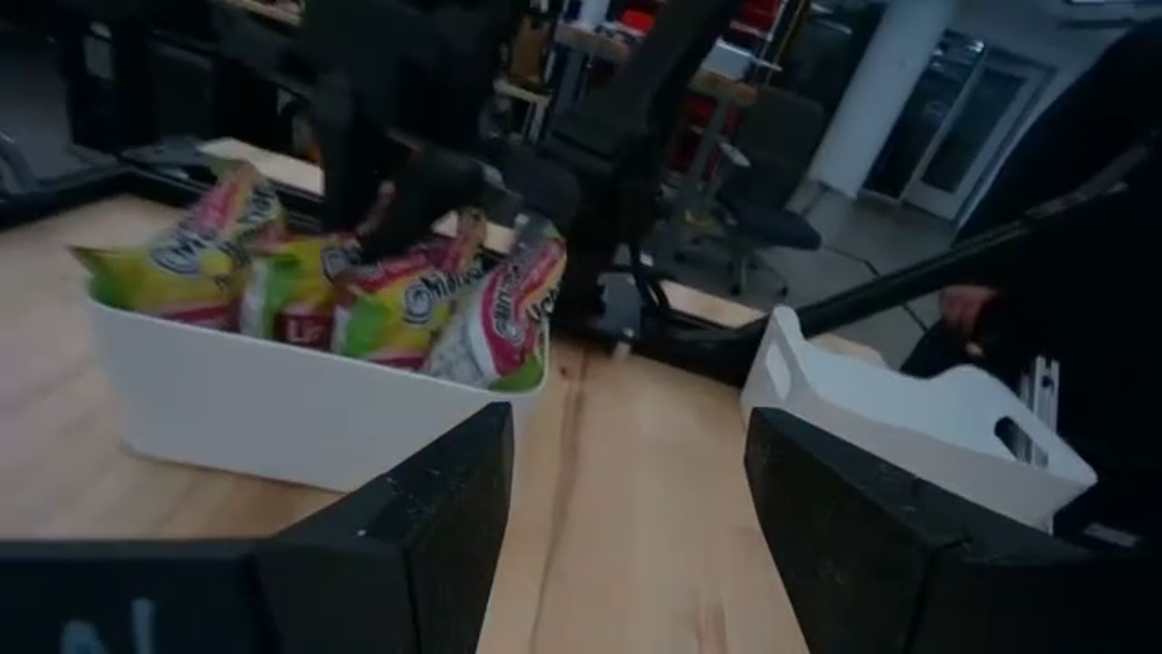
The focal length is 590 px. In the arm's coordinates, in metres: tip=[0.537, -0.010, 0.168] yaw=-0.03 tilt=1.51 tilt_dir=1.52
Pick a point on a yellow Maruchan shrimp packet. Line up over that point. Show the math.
Yellow Maruchan shrimp packet: pixel (171, 278)
Going straight down, the gripper lands: below the image
Offset right in the image ≈ -0.164 m
Offset up in the image ≈ 0.129 m
Image right, in the arm's axes = (cos(yaw), sin(yaw)) = (cos(-0.03), sin(-0.03)) = (1.000, -0.030)
Image up, in the arm's axes = (-sin(yaw), cos(yaw)) = (0.030, 1.000)
Move = offset right · image right + offset up · image up = -0.164 · (1.000, -0.030) + 0.129 · (0.030, 1.000) = (-0.160, 0.134) m
New position = tip + move = (0.537, -0.010) + (-0.160, 0.134) = (0.377, 0.124) m
Distance to move = √((-0.160)² + 0.134²) = 0.209 m
Already lined up (within 0.02 m)? 0.209 ≥ 0.02, so no
